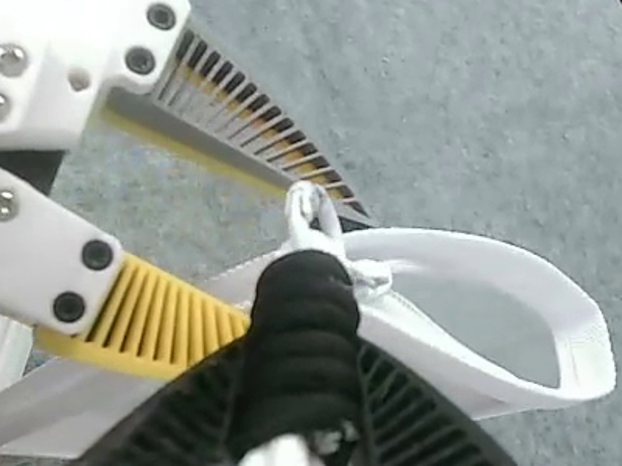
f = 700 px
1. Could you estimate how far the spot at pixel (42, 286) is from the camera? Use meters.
0.132 meters
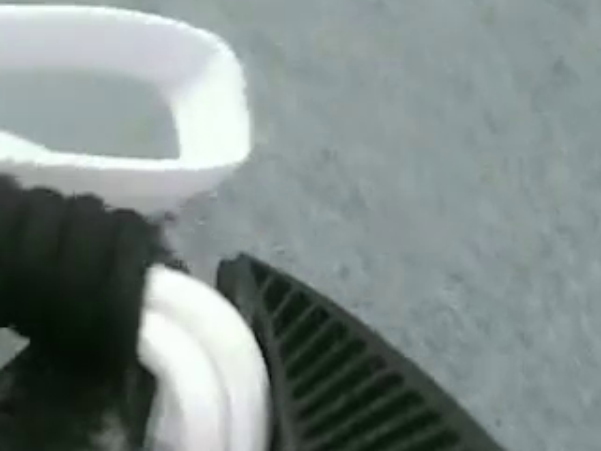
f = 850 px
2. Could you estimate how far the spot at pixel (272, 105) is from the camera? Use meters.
0.381 meters
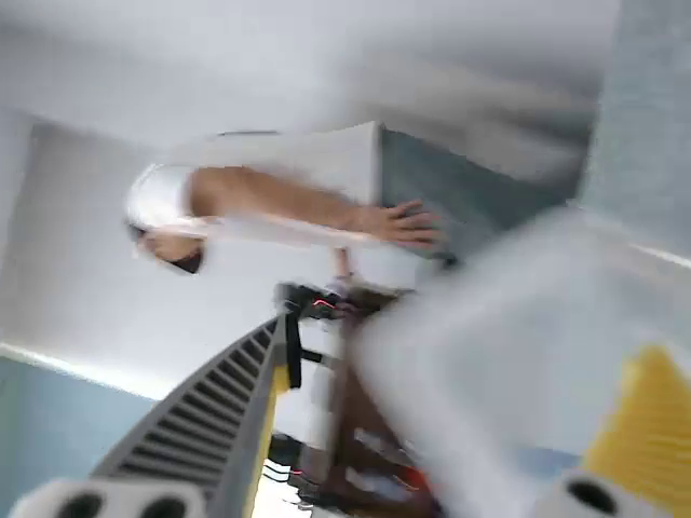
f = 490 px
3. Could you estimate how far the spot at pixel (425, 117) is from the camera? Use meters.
1.326 meters
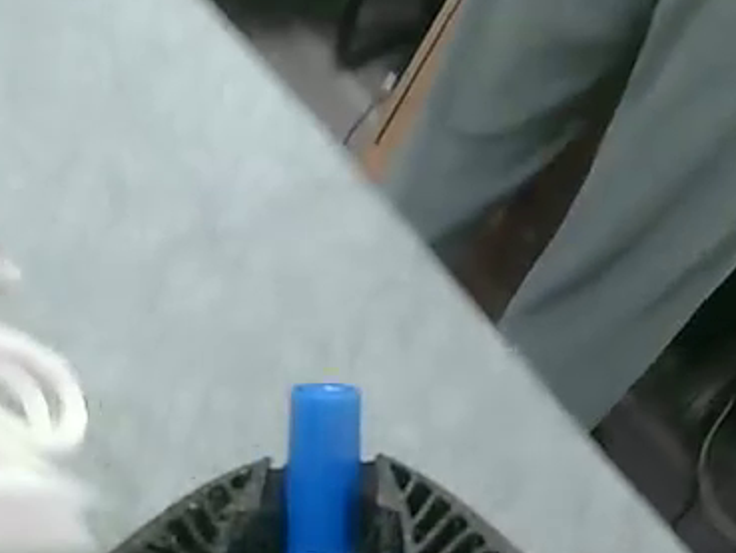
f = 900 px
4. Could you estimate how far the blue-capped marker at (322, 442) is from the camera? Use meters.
0.133 meters
